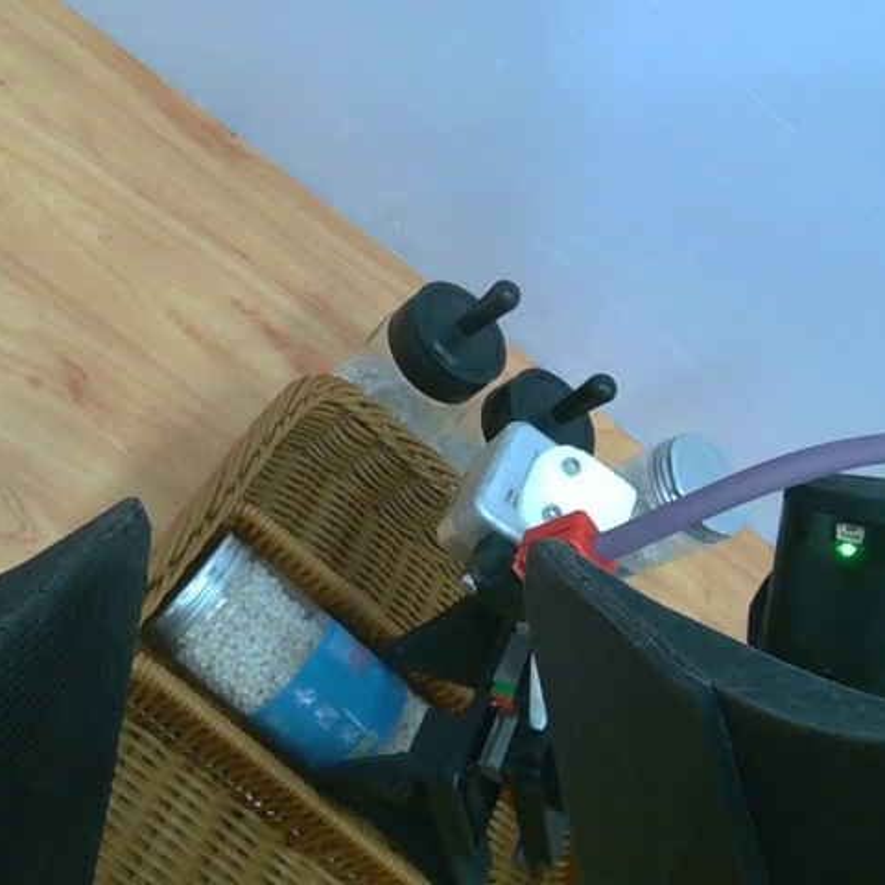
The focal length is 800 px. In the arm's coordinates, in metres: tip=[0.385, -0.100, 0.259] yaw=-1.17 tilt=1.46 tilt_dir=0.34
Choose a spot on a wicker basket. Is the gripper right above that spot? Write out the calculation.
Wicker basket: at (330, 489)
Going straight down, the gripper lands at: (36, 764)
Error right in the picture ≈ 0.123 m
Error up in the picture ≈ 0.163 m
Picture right, in the arm's axes = (cos(yaw), sin(yaw)) = (cos(-1.17), sin(-1.17)) = (0.390, -0.921)
Picture up, in the arm's axes = (-sin(yaw), cos(yaw)) = (0.921, 0.390)
Move = error right * picture right + error up * picture up = 0.123 * (0.390, -0.921) + 0.163 * (0.921, 0.390) = (0.198, -0.050) m
Target = tip + move = (0.385, -0.100) + (0.198, -0.050) = (0.583, -0.150) m
Length of the move = sqrt(0.198^2 + (-0.050)^2) = 0.204 m
Lined up (within 0.02 m)? 0.204 >= 0.02, so no
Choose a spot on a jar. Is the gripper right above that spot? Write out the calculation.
Jar: at (244, 631)
Going straight down, the gripper lands at: (36, 764)
Error right in the picture ≈ 0.060 m
Error up in the picture ≈ 0.053 m
Picture right, in the arm's axes = (cos(yaw), sin(yaw)) = (cos(-1.17), sin(-1.17)) = (0.390, -0.921)
Picture up, in the arm's axes = (-sin(yaw), cos(yaw)) = (0.921, 0.390)
Move = error right * picture right + error up * picture up = 0.060 * (0.390, -0.921) + 0.053 * (0.921, 0.390) = (0.072, -0.035) m
Target = tip + move = (0.385, -0.100) + (0.072, -0.035) = (0.457, -0.135) m
Length of the move = sqrt(0.072^2 + (-0.035)^2) = 0.080 m
Lined up (within 0.02 m)? 0.080 >= 0.02, so no
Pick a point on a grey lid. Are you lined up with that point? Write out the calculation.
Grey lid: at (200, 594)
Going straight down, the gripper lands at: (36, 764)
Error right in the picture ≈ 0.039 m
Error up in the picture ≈ 0.064 m
Picture right, in the arm's axes = (cos(yaw), sin(yaw)) = (cos(-1.17), sin(-1.17)) = (0.390, -0.921)
Picture up, in the arm's axes = (-sin(yaw), cos(yaw)) = (0.921, 0.390)
Move = error right * picture right + error up * picture up = 0.039 * (0.390, -0.921) + 0.064 * (0.921, 0.390) = (0.074, -0.011) m
Target = tip + move = (0.385, -0.100) + (0.074, -0.011) = (0.459, -0.111) m
Length of the move = sqrt(0.074^2 + (-0.011)^2) = 0.075 m
Lined up (within 0.02 m)? 0.075 >= 0.02, so no
